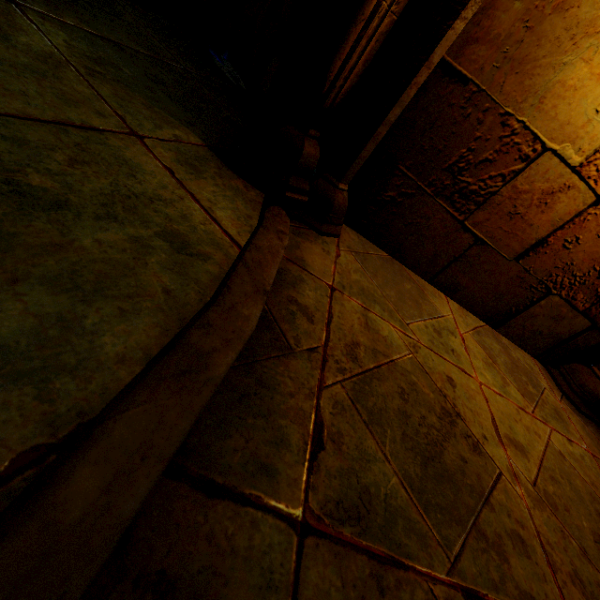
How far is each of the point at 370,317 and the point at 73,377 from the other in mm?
1345

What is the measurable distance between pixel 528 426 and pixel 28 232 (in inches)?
102

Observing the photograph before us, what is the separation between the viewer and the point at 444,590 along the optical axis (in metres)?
0.87

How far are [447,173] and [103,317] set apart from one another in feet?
7.22

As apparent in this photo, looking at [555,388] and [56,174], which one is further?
[555,388]

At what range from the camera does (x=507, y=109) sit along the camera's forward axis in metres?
1.81

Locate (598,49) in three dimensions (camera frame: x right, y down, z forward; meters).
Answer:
(1.60, -1.34, 1.60)

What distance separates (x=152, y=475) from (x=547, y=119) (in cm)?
259

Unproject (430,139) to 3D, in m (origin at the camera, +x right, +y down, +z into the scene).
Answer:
(0.86, -1.05, 1.97)

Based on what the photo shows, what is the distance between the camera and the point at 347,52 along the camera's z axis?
4.89ft

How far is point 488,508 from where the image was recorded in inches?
47.1

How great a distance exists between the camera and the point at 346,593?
2.39ft

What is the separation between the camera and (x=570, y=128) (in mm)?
1820

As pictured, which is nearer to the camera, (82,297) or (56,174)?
(82,297)

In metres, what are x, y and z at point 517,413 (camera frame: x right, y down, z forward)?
(1.37, 0.72, 1.89)

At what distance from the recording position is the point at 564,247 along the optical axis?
7.32ft

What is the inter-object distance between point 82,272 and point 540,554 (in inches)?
75.9

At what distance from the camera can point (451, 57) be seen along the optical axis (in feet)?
5.69

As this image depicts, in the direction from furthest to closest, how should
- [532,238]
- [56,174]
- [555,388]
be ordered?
[555,388], [532,238], [56,174]

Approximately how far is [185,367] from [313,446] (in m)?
0.48

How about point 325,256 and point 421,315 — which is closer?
point 325,256

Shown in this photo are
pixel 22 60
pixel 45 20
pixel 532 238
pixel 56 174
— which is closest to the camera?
pixel 56 174

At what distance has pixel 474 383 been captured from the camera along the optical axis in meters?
1.84
